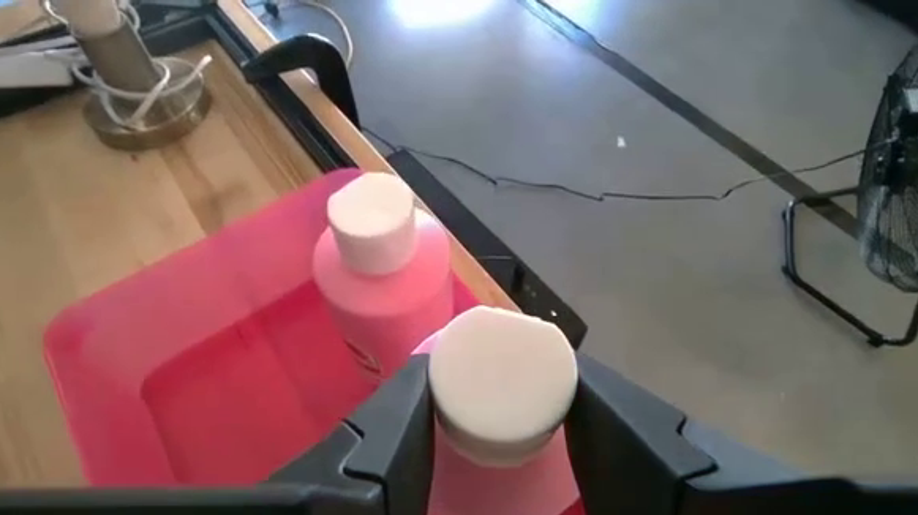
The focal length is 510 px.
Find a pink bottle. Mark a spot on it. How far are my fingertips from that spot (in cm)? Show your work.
Where the fingertips would meet: pixel (505, 372), depth ≈ 10.9 cm
Pink bottle: pixel (379, 259), depth ≈ 16.3 cm
Forward = object depth - fingertip depth = 16.3 - 10.9 = 5.4 cm
Right of the fingertips ≈ -3.5 cm
Down from the fingertips ≈ -2.7 cm
Total distance = √(forward² + right² + down²) = √(5.4² + (-3.5)² + (-2.7)²) = 7.0 cm
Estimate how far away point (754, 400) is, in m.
1.18
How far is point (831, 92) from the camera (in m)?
1.75
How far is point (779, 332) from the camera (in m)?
1.26
